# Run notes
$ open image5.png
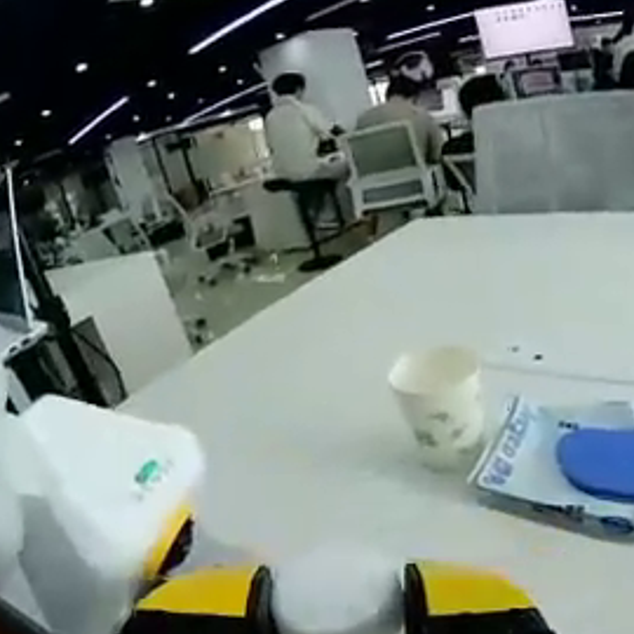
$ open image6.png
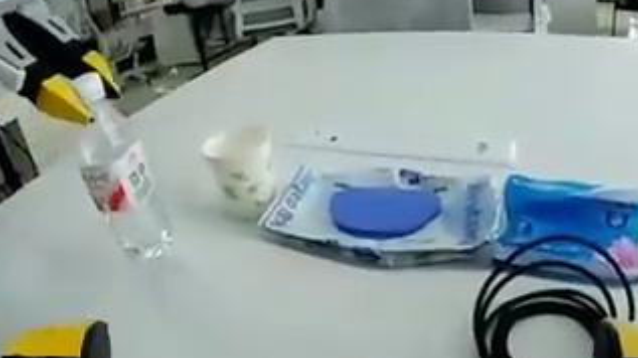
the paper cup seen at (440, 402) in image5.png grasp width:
2.6 inches
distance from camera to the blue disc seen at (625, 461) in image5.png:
12.5 inches
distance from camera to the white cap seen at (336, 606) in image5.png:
3.8 inches
